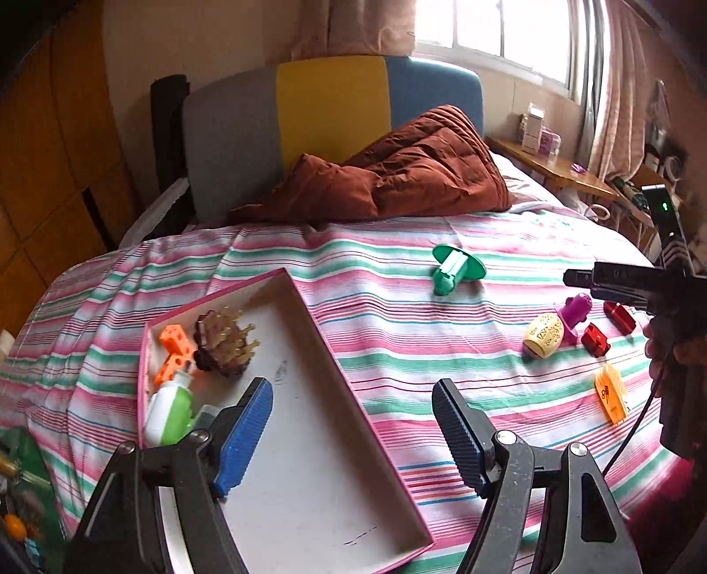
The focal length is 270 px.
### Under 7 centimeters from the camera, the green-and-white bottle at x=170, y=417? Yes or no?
no

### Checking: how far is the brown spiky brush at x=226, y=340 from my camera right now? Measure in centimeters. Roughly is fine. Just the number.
22

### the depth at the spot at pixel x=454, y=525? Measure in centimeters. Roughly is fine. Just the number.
14

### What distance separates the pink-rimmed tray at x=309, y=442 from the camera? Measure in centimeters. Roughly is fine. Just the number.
20

